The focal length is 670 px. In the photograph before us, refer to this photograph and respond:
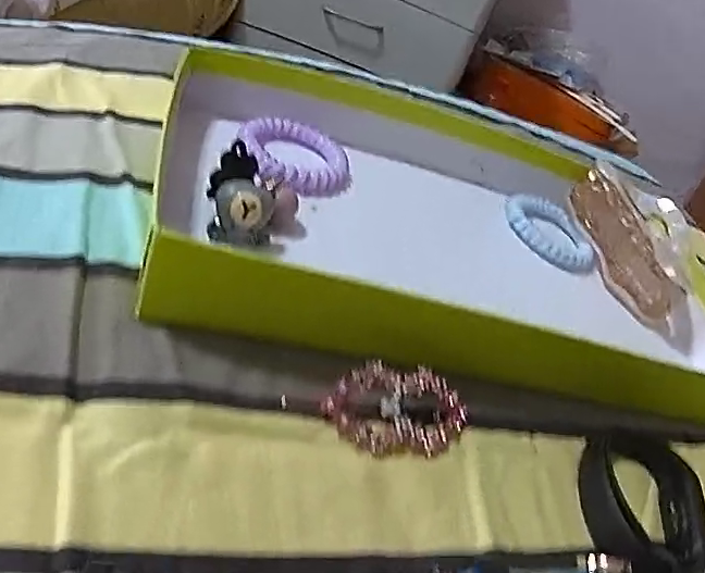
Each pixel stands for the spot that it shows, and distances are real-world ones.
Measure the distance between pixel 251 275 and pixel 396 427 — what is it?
0.063 meters

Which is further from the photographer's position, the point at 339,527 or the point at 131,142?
the point at 131,142

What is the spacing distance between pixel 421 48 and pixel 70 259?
0.926 m

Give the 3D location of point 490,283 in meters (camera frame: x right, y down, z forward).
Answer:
(0.059, -0.002, 0.284)

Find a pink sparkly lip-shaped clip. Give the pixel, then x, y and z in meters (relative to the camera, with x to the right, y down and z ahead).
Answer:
(394, 412), at (0.013, 0.038, 0.199)

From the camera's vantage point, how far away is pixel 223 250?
183mm

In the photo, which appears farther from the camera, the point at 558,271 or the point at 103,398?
the point at 558,271

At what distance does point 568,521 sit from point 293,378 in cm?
10.3

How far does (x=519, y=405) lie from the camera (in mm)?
236

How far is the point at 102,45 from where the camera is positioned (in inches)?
13.10

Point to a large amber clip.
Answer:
[633,258]

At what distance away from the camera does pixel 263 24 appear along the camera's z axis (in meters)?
1.056

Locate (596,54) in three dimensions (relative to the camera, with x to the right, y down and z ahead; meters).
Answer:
(0.546, -0.532, 1.371)

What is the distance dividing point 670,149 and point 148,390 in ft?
5.046

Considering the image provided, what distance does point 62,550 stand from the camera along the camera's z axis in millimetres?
136

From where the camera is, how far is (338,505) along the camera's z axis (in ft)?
0.579

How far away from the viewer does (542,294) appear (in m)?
0.295

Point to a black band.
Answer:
(639,508)

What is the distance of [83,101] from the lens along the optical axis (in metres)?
0.282

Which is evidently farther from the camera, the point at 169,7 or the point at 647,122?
the point at 647,122

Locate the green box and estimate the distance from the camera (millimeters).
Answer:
[410,328], 212 millimeters

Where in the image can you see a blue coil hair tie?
(546, 227)

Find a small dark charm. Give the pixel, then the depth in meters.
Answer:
[242, 203], 0.227 meters
